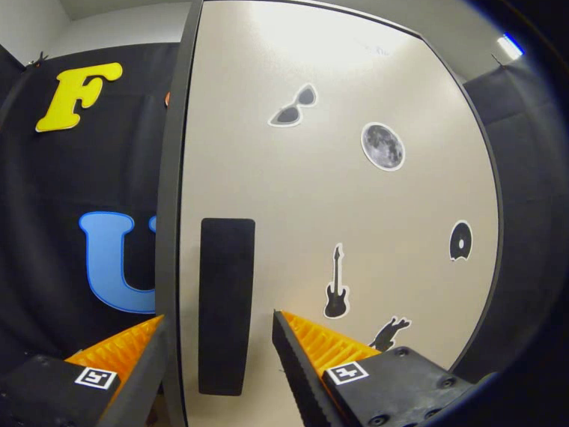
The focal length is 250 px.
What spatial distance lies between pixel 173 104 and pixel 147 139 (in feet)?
1.609

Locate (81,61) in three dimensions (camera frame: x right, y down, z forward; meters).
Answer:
(-0.683, -0.652, 0.469)

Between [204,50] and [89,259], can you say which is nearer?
[204,50]

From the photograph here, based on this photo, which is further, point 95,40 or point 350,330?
point 95,40

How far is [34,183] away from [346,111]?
810mm

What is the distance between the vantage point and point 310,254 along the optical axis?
0.546ft

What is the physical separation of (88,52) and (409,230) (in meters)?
1.111

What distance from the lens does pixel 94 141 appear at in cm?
48.9

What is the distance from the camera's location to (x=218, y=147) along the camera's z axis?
16.3 centimetres

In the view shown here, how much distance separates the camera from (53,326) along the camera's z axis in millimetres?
403

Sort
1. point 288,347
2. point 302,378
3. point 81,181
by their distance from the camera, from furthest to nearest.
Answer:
point 81,181, point 288,347, point 302,378

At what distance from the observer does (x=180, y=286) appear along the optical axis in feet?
0.479

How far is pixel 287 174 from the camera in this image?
17.0 cm

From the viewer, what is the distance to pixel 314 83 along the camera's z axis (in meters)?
0.187

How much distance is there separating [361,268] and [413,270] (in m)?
0.056

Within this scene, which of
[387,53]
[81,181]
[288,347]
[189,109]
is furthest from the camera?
[81,181]

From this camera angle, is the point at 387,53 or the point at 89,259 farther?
the point at 89,259

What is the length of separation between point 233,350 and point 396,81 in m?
0.312

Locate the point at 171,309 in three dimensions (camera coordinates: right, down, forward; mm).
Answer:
(-73, 77, 141)

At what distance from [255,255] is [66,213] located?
63.9 centimetres

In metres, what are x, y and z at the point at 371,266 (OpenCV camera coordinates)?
(0.069, 0.045, 0.175)

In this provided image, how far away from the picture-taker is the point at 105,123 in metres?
0.502

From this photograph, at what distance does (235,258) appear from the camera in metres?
0.134
